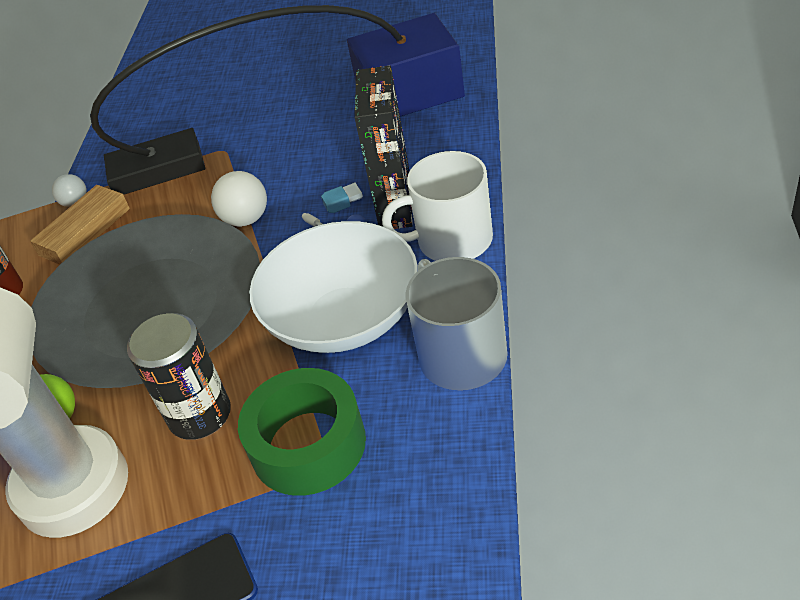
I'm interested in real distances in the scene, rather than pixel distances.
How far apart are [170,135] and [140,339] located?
1.561ft

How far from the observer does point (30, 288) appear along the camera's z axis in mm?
1108

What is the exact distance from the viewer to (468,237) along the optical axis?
1.007 metres

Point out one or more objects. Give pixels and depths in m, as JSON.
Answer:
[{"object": "box", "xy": [382, 142], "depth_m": 0.995}]

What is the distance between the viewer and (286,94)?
1.322 meters

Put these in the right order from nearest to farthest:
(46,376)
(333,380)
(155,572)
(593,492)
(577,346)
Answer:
(155,572) → (333,380) → (46,376) → (593,492) → (577,346)

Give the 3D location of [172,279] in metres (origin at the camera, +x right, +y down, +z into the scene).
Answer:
(-0.267, -0.024, 1.075)

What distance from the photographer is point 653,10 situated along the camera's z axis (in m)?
2.772

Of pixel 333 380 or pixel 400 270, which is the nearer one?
pixel 333 380

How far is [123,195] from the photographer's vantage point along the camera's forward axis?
3.843 ft

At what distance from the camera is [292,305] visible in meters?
1.008

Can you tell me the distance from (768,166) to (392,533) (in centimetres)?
175.2

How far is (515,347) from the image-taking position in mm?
1943

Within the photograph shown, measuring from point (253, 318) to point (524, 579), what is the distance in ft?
2.700

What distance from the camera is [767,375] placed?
180.0cm

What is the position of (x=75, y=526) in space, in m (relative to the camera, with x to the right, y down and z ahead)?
(-0.299, 0.208, 0.843)

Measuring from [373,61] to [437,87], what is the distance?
9.4cm

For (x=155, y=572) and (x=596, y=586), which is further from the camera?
(x=596, y=586)
